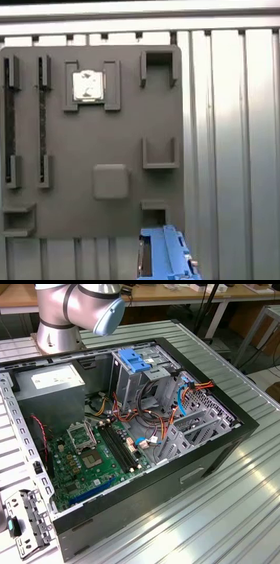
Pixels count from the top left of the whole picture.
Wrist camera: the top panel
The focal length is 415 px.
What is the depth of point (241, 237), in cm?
48.4
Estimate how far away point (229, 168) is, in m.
0.484
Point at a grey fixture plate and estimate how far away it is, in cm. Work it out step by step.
Position in the image: (90, 146)
Endpoints: (90, 46), (94, 238)
Size in the image = sqrt((94 - 90)^2 + (238 - 46)^2) = 192 px
Actual size ≈ 21.9 cm
Depth = focal length * actual size / size in the image = 415 * 21.9 / 192 = 47.3 cm
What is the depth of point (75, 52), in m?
0.468
